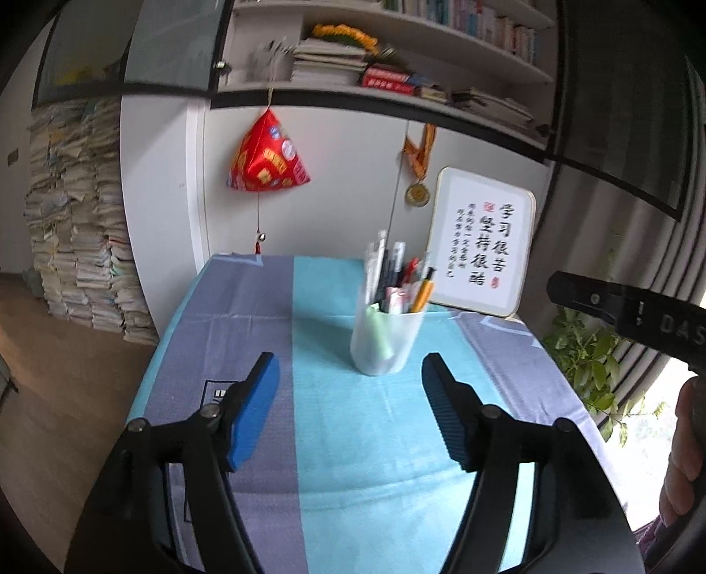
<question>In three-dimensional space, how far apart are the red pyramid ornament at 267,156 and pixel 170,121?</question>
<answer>Around 29.9 cm.</answer>
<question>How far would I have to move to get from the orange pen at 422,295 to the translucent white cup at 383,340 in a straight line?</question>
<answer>Around 6.1 cm.</answer>
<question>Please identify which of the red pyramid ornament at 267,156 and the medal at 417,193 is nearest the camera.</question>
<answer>The red pyramid ornament.</answer>
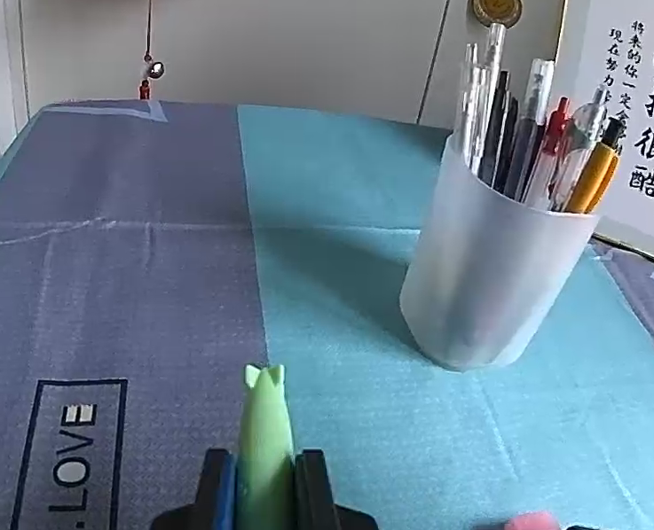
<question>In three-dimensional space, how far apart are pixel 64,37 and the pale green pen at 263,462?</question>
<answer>Around 63.4 cm.</answer>
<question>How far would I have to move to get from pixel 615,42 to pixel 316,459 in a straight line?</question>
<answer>Around 40.4 cm.</answer>
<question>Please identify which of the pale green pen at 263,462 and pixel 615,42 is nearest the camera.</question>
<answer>The pale green pen at 263,462.</answer>
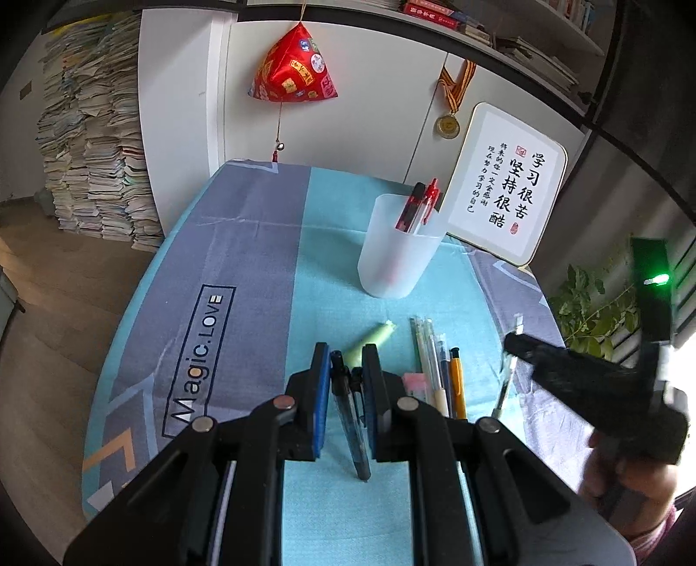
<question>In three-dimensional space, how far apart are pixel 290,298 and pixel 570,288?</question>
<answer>Around 63.2 cm.</answer>
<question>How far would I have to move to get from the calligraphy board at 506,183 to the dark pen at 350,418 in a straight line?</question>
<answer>Around 41.5 cm.</answer>
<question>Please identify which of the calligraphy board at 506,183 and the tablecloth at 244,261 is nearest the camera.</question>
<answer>The tablecloth.</answer>
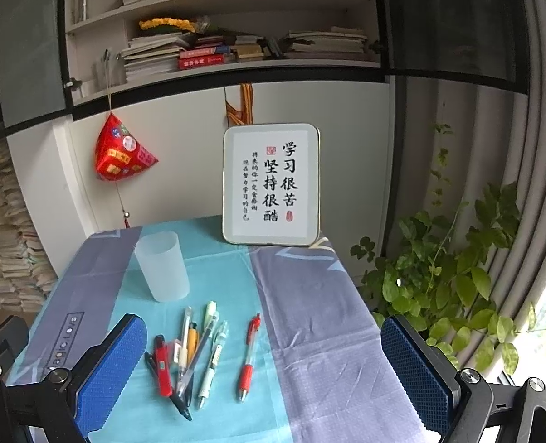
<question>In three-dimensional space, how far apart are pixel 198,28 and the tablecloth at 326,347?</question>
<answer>Around 95.4 cm.</answer>
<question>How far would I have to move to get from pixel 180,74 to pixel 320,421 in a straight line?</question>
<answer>Around 84.5 cm.</answer>
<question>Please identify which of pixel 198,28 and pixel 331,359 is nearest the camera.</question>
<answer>Pixel 331,359.</answer>
